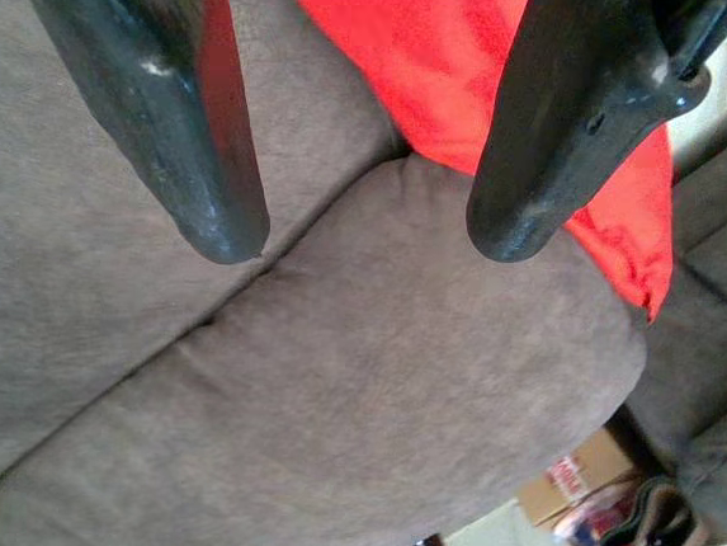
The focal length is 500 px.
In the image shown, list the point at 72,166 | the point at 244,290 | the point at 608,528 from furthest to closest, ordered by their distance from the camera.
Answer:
the point at 608,528, the point at 244,290, the point at 72,166

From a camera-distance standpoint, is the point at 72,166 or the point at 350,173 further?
the point at 350,173

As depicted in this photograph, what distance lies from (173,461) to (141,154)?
0.354 m

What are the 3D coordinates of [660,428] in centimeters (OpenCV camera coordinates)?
(48.7, 25.5, 82.6)

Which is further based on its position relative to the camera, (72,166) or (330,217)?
(330,217)

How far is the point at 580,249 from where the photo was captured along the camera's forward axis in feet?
1.065

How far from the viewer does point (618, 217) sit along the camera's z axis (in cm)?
33.2

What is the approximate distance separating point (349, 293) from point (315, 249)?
39mm

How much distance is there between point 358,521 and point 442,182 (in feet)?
0.812

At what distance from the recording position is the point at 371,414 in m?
0.322

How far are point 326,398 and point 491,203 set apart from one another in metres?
0.250

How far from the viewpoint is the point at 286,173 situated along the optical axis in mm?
311

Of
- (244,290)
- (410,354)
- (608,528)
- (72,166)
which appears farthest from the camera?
(608,528)

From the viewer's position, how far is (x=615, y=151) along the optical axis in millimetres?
66

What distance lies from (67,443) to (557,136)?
458mm

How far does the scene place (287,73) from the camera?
11.01 inches

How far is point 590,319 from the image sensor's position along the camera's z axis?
1.055 feet

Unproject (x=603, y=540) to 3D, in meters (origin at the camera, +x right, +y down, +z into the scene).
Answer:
(0.435, 0.485, 0.914)

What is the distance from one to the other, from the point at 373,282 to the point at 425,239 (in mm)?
41

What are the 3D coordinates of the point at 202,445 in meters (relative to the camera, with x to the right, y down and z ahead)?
(-0.114, 0.122, 0.353)

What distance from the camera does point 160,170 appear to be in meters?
0.065

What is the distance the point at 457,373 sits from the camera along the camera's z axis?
310mm

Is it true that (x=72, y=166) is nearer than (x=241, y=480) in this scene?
Yes
